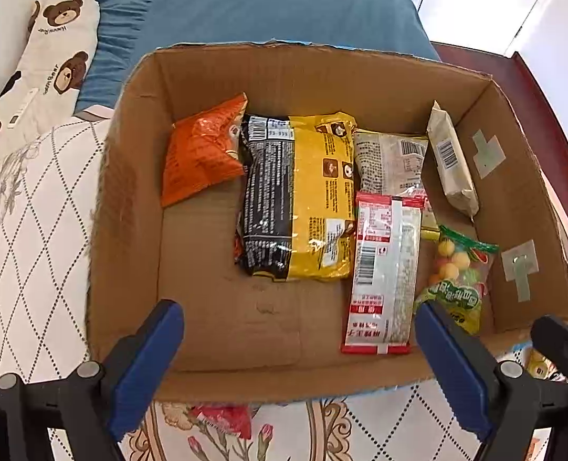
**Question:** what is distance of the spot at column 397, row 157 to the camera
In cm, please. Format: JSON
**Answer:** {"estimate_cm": 28.9}

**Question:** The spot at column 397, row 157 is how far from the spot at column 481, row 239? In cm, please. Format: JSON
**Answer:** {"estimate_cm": 13.1}

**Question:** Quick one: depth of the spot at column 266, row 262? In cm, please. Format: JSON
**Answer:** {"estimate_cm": 25.6}

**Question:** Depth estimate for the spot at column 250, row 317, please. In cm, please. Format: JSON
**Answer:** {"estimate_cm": 26.1}

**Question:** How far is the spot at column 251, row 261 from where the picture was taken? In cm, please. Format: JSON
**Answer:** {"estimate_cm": 25.3}

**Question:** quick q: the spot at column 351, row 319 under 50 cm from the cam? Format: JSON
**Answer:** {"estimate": true}

